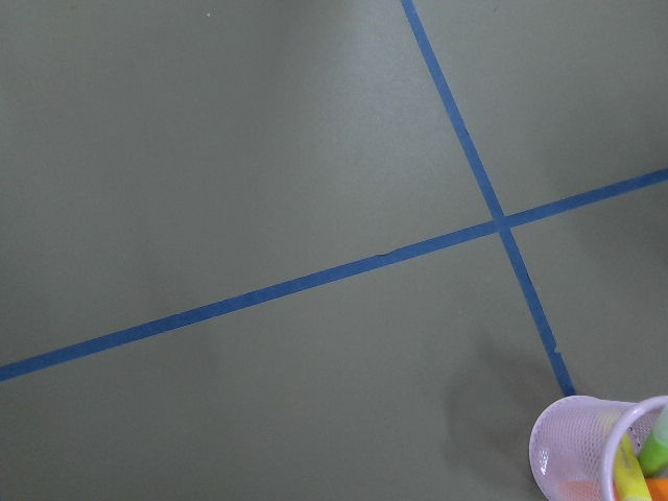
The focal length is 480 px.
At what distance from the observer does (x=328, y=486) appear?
0.33 meters

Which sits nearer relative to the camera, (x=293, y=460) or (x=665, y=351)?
(x=293, y=460)

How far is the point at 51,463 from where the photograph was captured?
0.33m

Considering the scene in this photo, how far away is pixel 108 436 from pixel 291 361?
0.14 meters

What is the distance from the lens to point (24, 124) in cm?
38.2

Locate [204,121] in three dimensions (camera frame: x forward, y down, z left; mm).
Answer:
(391, -106, 105)

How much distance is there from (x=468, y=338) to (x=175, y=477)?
0.748ft

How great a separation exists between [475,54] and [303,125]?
0.16 metres

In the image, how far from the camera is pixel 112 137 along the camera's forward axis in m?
0.38

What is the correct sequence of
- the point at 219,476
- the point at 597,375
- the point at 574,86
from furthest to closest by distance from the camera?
the point at 574,86 > the point at 597,375 > the point at 219,476

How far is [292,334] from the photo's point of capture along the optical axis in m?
0.35

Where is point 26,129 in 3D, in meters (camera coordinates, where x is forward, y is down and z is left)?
(0.382, -0.097, 0.243)

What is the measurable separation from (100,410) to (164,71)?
268 mm

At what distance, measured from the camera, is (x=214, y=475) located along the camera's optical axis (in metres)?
0.33

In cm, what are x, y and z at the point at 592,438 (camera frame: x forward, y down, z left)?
(28.0, 10.8, -15.0)

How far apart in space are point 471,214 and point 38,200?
335 mm

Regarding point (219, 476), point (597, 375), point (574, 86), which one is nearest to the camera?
point (219, 476)

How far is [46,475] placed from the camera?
0.33m

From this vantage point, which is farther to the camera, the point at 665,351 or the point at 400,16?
the point at 400,16

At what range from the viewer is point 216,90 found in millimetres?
398

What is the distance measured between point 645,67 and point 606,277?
19.9 cm

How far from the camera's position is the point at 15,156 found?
376 mm

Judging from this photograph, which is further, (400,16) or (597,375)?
(400,16)
